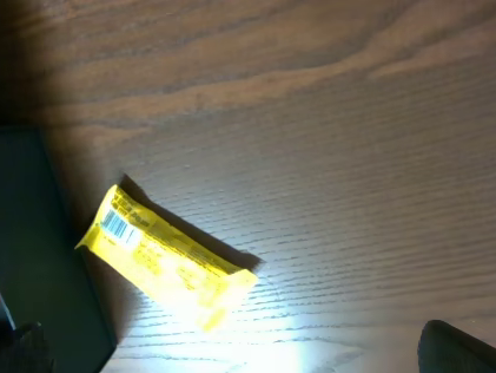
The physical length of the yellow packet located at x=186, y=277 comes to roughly 4.5 inches.
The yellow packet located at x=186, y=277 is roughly 2.0 inches across.
